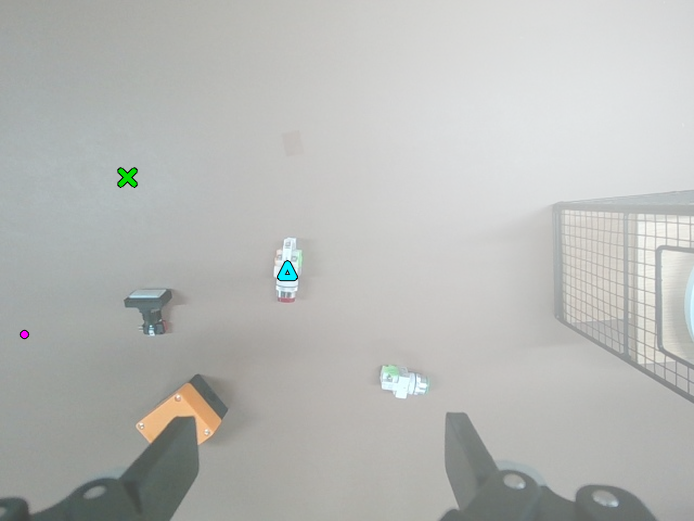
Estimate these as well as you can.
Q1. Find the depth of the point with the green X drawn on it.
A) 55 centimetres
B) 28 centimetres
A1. A)

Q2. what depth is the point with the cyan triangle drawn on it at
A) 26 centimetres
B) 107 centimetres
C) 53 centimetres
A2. C)

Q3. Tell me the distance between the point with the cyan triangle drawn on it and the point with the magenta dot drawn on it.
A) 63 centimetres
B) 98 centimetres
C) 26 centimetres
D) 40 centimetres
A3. D)

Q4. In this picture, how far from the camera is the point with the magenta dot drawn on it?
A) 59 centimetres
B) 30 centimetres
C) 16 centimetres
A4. A)

